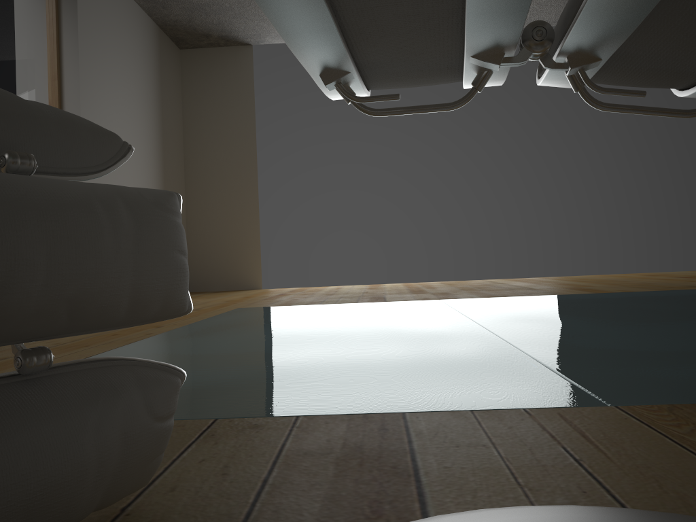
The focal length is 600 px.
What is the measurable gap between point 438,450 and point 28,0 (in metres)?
3.99

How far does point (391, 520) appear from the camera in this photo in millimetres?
515

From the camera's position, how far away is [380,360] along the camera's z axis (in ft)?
4.43

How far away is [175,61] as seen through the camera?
19.4ft

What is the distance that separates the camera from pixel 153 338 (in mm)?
1990

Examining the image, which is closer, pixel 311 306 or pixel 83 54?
pixel 311 306

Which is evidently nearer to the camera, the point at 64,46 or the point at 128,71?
the point at 64,46

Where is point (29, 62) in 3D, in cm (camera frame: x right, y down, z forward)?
(-193, -109, 364)

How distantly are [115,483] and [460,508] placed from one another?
30 cm

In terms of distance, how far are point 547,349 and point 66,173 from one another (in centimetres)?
117

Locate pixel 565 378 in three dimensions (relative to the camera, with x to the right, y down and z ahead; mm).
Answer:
(384, 241, 1066)

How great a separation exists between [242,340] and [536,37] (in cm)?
158

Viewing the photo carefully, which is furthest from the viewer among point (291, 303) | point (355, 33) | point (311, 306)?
point (291, 303)

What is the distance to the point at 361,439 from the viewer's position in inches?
29.8

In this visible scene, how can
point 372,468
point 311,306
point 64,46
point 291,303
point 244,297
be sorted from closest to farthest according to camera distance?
1. point 372,468
2. point 311,306
3. point 291,303
4. point 64,46
5. point 244,297

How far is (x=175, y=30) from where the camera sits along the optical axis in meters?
5.59

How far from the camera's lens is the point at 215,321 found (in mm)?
2525

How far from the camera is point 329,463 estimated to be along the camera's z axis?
0.67m

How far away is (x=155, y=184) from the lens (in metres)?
5.24

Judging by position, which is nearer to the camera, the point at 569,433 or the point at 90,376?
the point at 90,376

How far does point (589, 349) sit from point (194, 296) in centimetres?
419

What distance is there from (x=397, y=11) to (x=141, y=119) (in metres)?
5.04

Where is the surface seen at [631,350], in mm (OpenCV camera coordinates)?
(630, 238, 1337)
